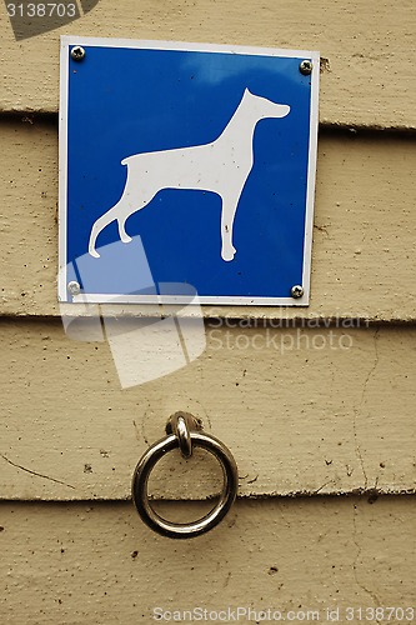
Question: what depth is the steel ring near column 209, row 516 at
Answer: 52.6 centimeters

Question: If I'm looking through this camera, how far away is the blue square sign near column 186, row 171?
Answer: 53.6 centimeters

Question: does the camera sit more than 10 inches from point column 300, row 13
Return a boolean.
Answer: true

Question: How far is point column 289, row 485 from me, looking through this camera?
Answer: 56.5 centimeters

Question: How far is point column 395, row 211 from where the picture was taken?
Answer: 56.1 centimeters

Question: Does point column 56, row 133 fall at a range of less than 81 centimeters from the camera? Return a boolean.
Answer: true

